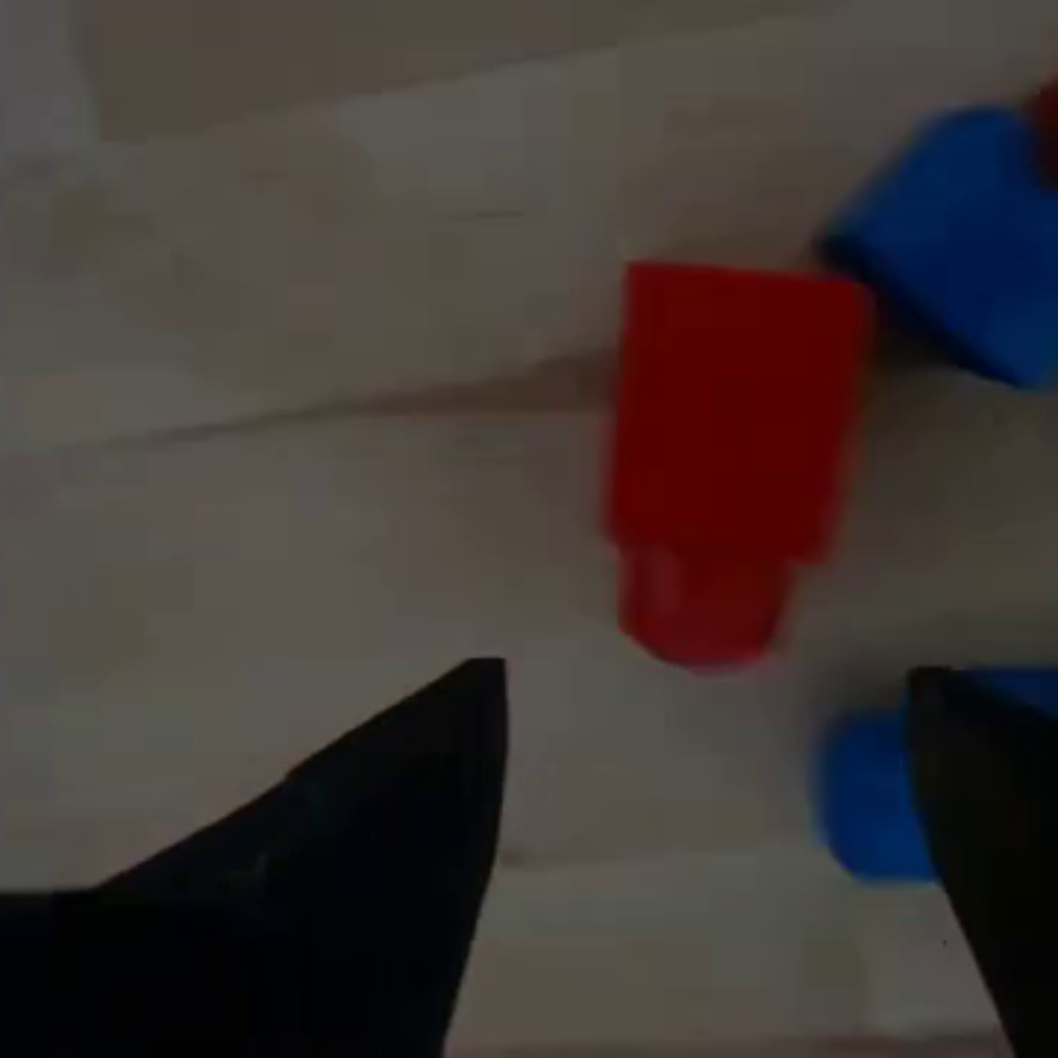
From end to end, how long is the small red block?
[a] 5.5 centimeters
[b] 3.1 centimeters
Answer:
a
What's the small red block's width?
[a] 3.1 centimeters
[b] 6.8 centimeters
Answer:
a
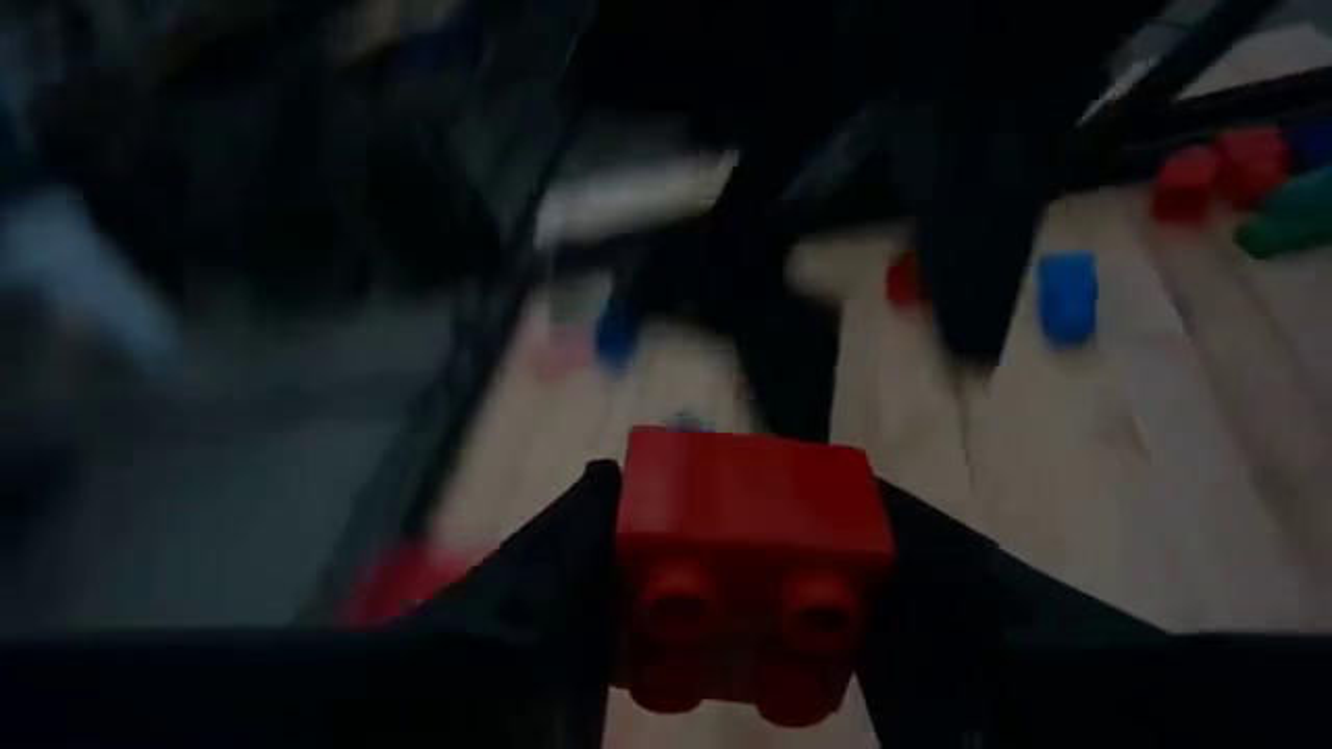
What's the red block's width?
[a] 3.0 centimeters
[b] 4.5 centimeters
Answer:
a
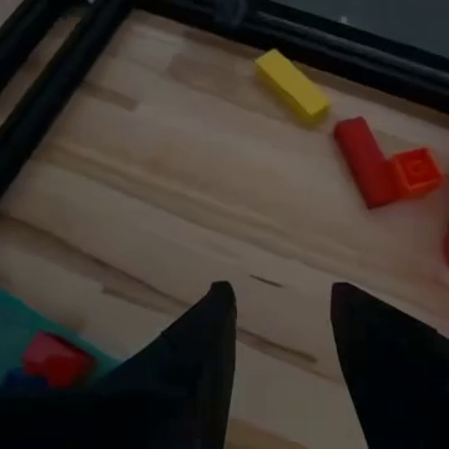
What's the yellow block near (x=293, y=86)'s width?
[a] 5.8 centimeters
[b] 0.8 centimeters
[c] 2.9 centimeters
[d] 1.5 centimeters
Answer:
c
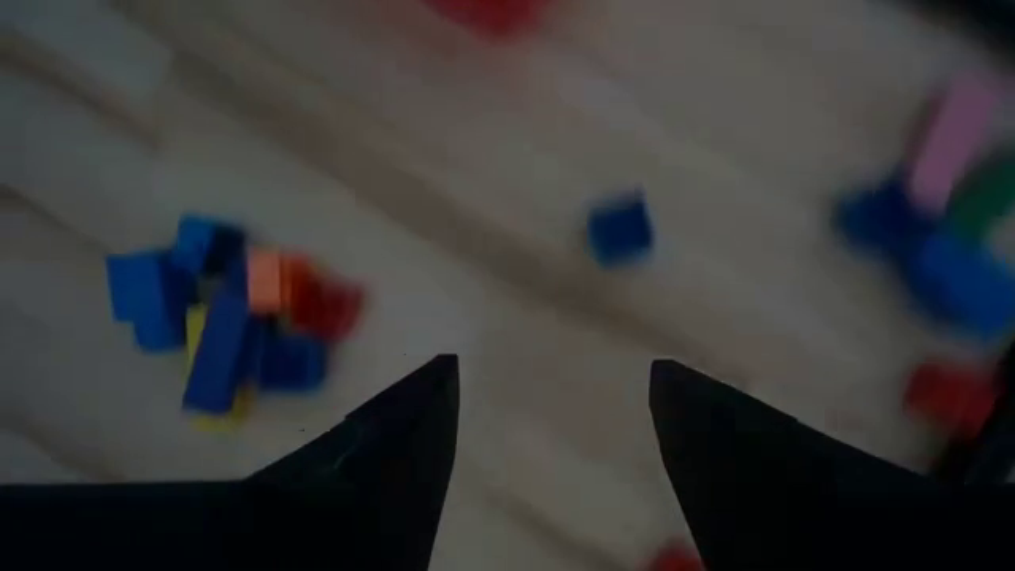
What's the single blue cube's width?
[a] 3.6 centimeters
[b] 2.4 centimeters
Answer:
a
